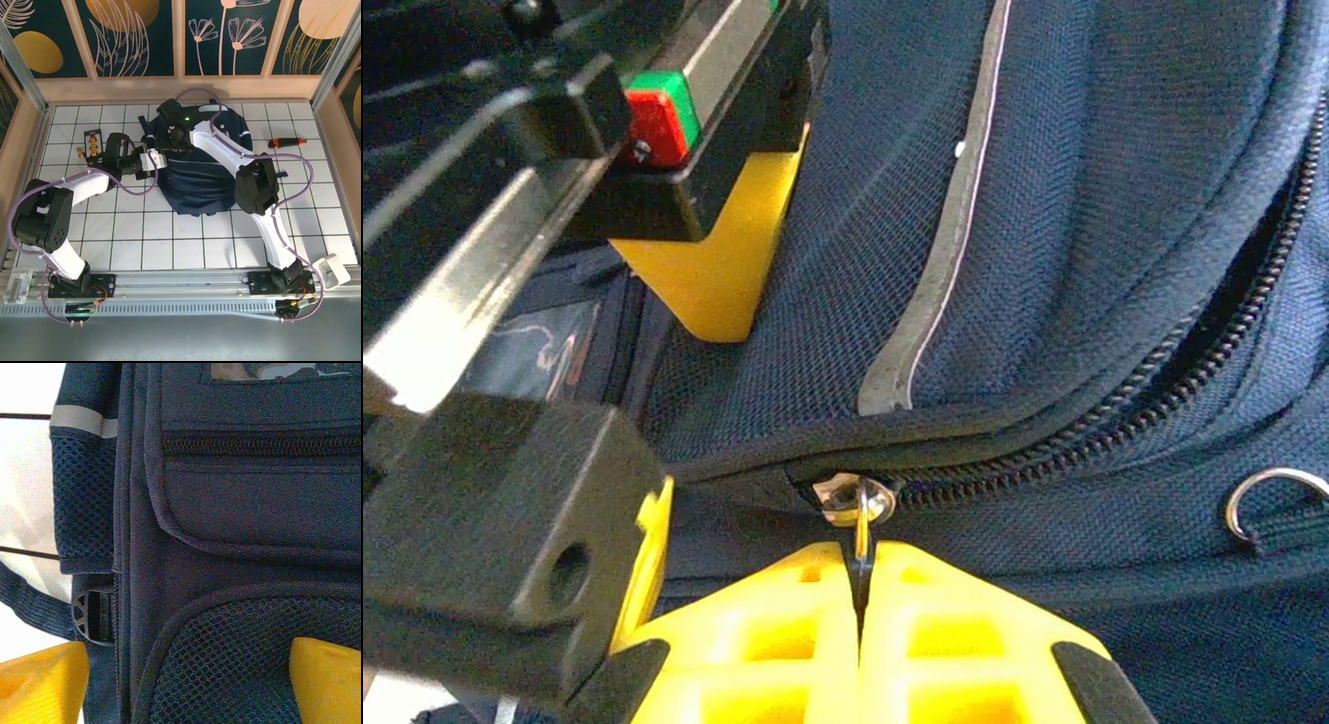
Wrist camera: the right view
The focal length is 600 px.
The depth of point x=882, y=424 is 9 centimeters.
Straight-line distance, point x=1165, y=389 to point x=983, y=344: 3 centimeters.
Comparing point x=713, y=81 and point x=904, y=472, the smaller distance from the camera belongs to point x=713, y=81.
Between point x=713, y=81 and point x=1168, y=392, the distance is 8 centimeters.
Measured from the camera, point x=936, y=381 is 9 centimeters away.
In camera coordinates, point x=983, y=344 has a depth of 10 centimeters.
